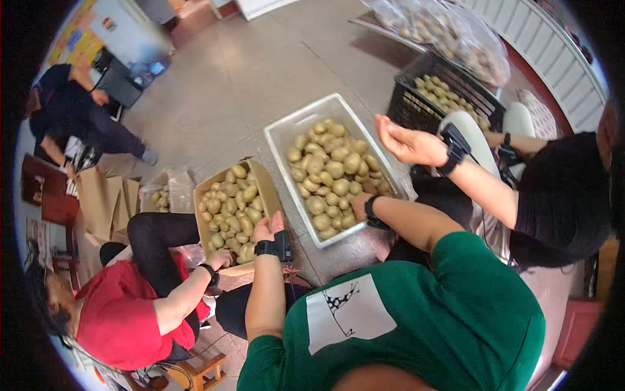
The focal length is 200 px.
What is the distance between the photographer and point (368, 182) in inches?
27.14

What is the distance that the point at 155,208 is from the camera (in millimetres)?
894

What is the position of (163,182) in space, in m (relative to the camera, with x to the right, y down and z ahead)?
(-0.860, -0.045, 0.856)

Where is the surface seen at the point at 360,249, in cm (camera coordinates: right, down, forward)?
(17.4, 24.9, 80.9)

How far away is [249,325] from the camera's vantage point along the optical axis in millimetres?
345

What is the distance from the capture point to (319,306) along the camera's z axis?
0.298 meters

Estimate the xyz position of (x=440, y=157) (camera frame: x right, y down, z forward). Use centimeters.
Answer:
(20.1, -5.4, 28.7)

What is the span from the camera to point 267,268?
16.54 inches

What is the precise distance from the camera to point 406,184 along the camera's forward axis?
0.851 metres

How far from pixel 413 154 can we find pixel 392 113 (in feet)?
2.239

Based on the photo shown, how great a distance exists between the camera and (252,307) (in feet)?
1.216

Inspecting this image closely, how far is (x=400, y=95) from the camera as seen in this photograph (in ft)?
2.393

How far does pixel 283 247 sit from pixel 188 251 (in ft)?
2.283

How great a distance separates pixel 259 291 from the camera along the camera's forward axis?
392 millimetres
